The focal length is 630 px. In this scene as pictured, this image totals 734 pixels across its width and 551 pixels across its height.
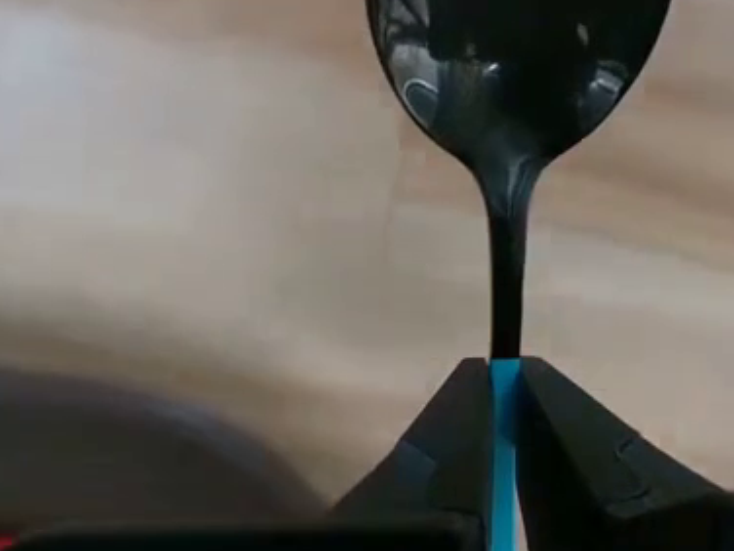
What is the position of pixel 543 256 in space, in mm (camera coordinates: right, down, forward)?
(42, -4, 147)

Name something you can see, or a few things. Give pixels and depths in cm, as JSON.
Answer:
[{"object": "dark spoon", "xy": [522, 38], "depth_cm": 8.6}]

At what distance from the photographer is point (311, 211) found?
15.1cm

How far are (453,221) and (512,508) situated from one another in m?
0.07

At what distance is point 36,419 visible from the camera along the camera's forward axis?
180 millimetres

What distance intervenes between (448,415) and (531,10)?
0.182 ft

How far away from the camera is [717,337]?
5.81 inches

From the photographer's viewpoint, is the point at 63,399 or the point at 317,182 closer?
the point at 317,182

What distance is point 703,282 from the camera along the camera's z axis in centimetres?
14.4

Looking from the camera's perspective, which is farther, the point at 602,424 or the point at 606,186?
the point at 606,186

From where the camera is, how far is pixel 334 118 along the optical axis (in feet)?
0.47

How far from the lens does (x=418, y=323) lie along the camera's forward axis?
0.16 meters

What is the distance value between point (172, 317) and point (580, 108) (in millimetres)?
116

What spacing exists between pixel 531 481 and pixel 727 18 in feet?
0.35

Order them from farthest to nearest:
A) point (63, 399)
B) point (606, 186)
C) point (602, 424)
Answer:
point (63, 399), point (606, 186), point (602, 424)

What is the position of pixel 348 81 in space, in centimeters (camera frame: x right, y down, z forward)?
(-0.4, -4.3, 14.0)

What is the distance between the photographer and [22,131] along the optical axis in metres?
0.15

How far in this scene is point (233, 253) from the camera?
0.16m
